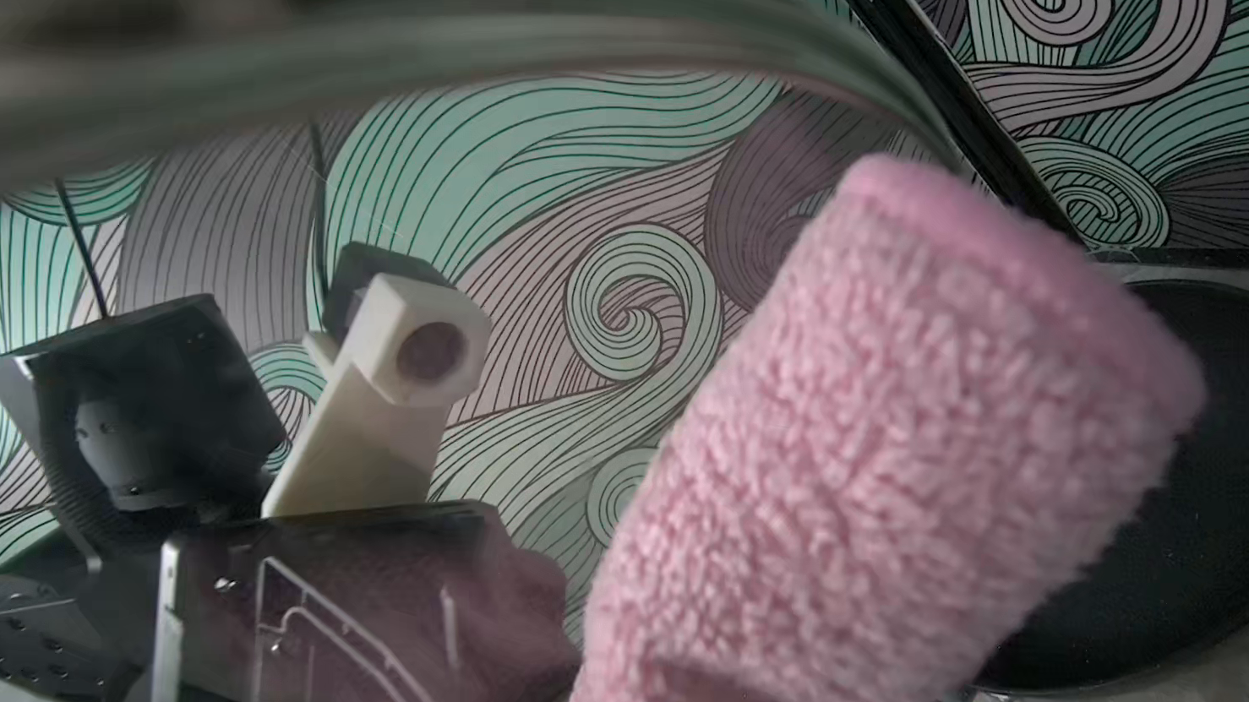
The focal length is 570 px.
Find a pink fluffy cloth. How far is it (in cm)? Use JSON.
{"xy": [916, 450], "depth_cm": 5.6}
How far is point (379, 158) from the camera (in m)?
0.55
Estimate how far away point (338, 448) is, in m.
0.17
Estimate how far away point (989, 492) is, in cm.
5.5
